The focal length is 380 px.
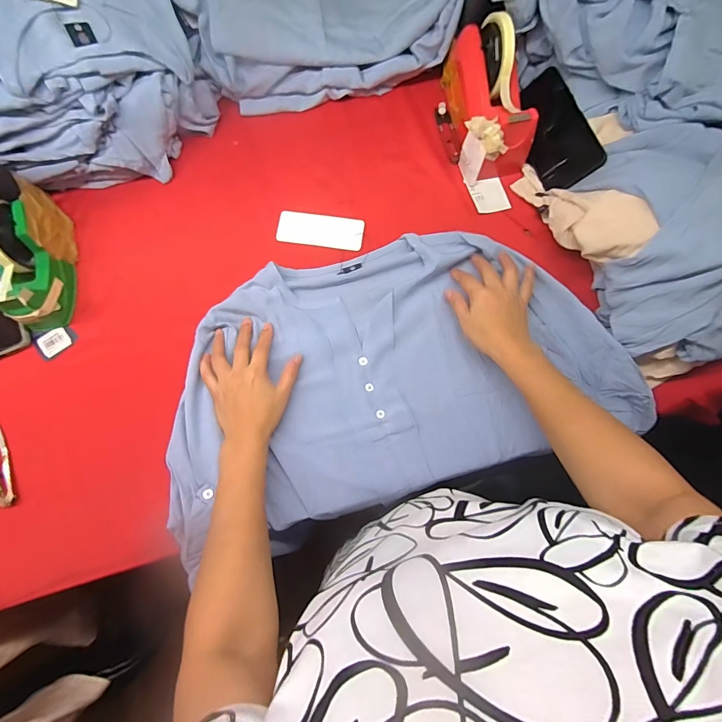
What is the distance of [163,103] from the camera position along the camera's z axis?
0.492 m

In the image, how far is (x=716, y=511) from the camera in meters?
0.315

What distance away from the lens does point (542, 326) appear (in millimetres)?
502

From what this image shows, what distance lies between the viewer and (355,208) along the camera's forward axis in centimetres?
54.6

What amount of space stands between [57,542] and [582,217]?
0.748 meters

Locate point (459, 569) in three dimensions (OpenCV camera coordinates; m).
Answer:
(0.065, 0.137, 0.247)

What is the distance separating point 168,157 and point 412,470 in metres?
0.560

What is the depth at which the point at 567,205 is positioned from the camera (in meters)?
0.497

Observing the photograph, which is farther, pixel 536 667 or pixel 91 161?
pixel 91 161

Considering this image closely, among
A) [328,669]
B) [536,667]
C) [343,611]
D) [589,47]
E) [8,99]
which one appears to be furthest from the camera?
[589,47]

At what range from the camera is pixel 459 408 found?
491mm

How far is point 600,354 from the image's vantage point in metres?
0.471

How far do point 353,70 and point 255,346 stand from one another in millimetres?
428

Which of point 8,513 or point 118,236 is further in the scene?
point 118,236

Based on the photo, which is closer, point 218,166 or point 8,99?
point 8,99

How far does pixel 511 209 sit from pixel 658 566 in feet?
1.564

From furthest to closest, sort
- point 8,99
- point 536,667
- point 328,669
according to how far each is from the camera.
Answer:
point 8,99, point 328,669, point 536,667

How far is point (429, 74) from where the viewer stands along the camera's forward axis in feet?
1.944

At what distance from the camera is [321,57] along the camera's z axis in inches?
21.42

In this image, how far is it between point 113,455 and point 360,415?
326 mm

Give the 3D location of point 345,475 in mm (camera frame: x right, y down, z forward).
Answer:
(-19, 141, 465)

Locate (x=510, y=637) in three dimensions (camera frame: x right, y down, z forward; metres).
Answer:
(0.081, 0.150, 0.204)

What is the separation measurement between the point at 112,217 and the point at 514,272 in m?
0.560
